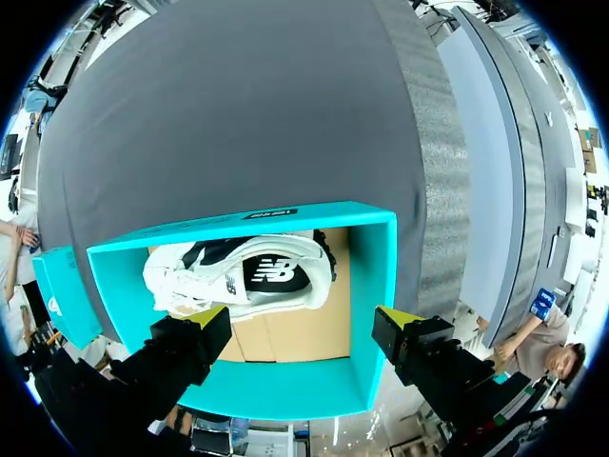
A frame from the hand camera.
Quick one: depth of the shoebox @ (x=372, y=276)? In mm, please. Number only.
196
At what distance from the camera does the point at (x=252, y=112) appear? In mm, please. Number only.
252
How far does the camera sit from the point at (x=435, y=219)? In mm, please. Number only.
292
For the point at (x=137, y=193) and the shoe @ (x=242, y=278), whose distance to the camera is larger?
point at (x=137, y=193)
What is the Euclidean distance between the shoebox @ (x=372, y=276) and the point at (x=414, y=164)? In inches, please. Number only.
7.9
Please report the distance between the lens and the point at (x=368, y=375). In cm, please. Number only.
21.1
